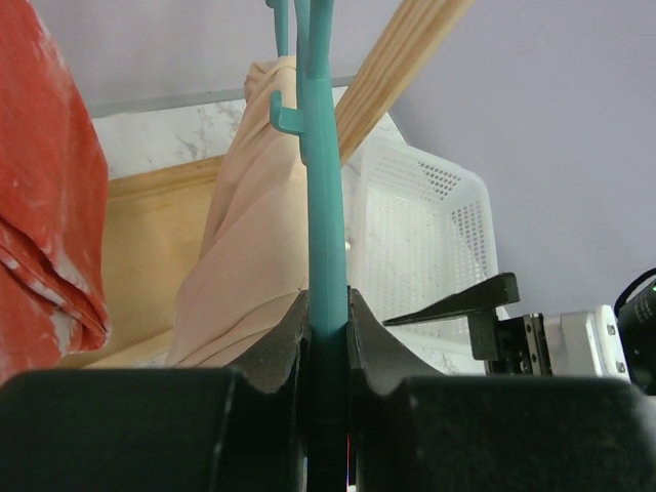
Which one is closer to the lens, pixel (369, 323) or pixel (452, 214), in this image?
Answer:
Should be pixel (369, 323).
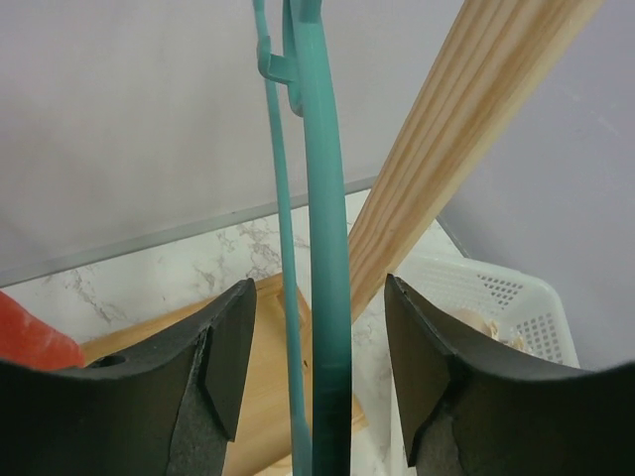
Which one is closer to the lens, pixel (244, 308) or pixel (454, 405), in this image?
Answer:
Should be pixel (454, 405).
